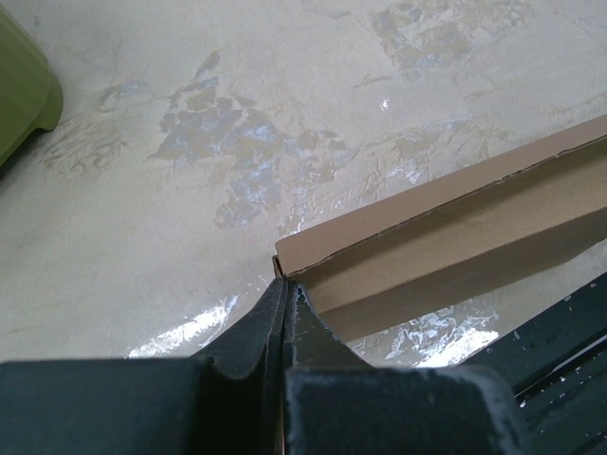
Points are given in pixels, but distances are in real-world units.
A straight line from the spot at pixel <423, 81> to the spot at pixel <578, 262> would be 7.6 inches long.
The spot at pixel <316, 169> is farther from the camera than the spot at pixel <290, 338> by 8.6 inches.
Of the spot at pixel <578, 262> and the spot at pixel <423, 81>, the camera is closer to the spot at pixel <578, 262>.
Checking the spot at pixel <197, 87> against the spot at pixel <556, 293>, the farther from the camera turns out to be the spot at pixel <197, 87>.
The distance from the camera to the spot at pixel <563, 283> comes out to 10.8 inches.
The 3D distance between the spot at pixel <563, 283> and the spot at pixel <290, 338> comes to 10.6 inches.
